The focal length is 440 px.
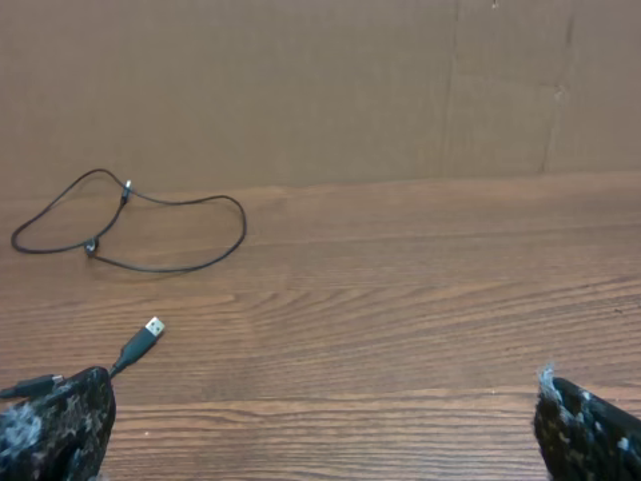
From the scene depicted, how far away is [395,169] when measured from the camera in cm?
61.3

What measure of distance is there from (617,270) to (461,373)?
0.214 metres

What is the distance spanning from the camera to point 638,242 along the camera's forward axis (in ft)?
1.439

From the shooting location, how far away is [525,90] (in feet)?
1.832

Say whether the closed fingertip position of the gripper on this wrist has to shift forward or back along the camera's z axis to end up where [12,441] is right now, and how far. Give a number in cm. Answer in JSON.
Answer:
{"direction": "back", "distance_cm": 2.8}

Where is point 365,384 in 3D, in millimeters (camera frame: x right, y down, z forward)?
(32, 102, 306)

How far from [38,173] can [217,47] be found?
0.320m

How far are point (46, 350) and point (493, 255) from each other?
413 mm

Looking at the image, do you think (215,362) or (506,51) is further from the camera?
(506,51)

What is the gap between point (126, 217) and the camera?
1.853ft

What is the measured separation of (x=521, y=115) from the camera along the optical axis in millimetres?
575

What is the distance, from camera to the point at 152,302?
0.405m

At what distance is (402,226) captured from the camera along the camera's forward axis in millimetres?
498

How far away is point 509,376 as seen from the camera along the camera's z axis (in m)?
0.302

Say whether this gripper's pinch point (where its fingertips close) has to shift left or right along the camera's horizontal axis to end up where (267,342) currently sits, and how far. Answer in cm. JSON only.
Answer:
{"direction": "left", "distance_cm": 4.3}

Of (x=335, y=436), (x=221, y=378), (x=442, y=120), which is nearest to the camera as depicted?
(x=335, y=436)

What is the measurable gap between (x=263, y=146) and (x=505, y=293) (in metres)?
0.369

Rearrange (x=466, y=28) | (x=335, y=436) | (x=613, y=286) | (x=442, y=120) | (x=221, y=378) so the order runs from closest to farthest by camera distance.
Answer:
(x=335, y=436) → (x=221, y=378) → (x=613, y=286) → (x=466, y=28) → (x=442, y=120)

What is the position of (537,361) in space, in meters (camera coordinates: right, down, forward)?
(0.159, 0.089, 0.312)

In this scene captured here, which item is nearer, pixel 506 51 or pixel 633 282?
pixel 633 282

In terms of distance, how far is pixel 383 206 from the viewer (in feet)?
1.791

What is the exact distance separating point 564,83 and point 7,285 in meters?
0.693

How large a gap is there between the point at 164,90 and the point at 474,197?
0.422 meters

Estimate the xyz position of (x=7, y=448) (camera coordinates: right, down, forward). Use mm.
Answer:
(-47, 31, 66)

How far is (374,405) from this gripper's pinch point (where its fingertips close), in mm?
212

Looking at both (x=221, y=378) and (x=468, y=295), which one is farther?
(x=468, y=295)

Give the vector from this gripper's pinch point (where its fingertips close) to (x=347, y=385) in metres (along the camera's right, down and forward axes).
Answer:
(0.018, 0.068, 0.211)
